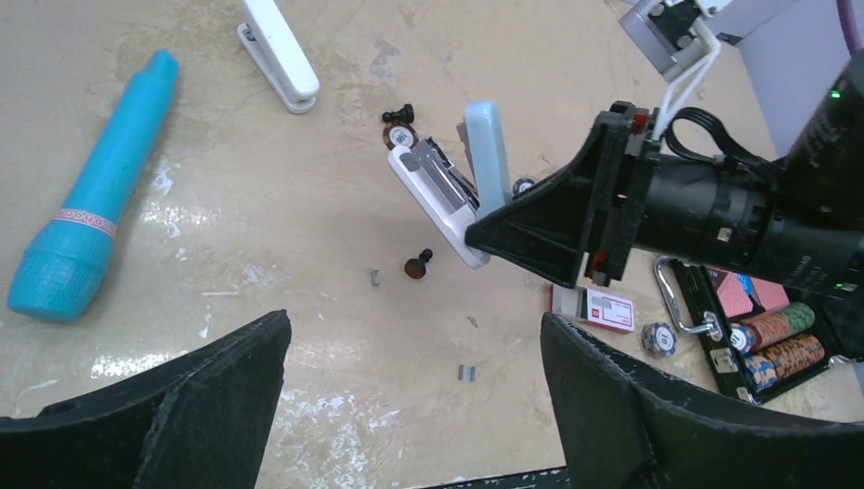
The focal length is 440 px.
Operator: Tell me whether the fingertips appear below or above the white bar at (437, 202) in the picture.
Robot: In the picture, the fingertips are below the white bar at (437, 202).
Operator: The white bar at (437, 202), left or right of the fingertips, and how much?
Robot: It's 0.8 cm right.
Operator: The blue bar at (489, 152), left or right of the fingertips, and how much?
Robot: It's 4.0 cm right.
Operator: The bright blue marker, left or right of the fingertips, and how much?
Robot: It's 22.8 cm left.
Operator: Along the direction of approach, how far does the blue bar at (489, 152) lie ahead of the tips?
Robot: That'd be 14.7 cm.
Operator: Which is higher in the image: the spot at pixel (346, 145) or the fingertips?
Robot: In the image, the spot at pixel (346, 145) appears higher than the fingertips.
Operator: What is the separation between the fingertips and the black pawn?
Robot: About 26.0 cm.
